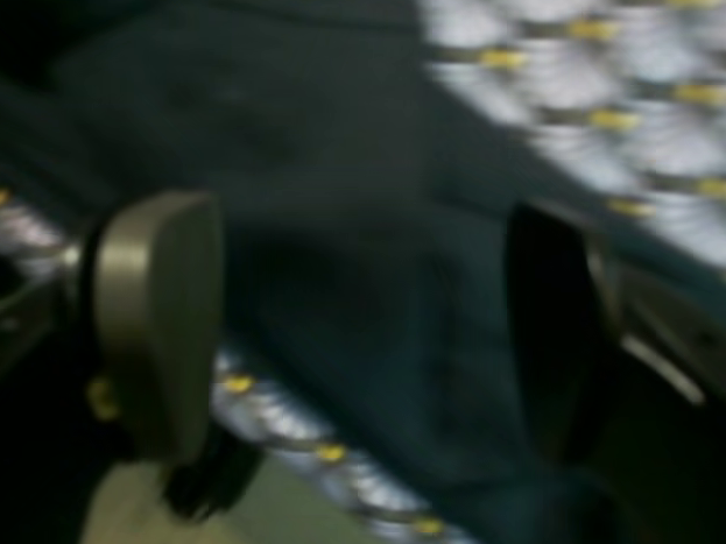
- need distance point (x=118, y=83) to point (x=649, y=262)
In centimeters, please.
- 18.2 centimeters
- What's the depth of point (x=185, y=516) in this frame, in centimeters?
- 96.6 centimeters
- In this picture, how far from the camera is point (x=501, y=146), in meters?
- 0.199 meters
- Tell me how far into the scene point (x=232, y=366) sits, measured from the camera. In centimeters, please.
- 21.6 centimeters
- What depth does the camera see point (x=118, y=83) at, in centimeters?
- 22.0 centimeters
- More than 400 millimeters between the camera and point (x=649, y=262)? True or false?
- false
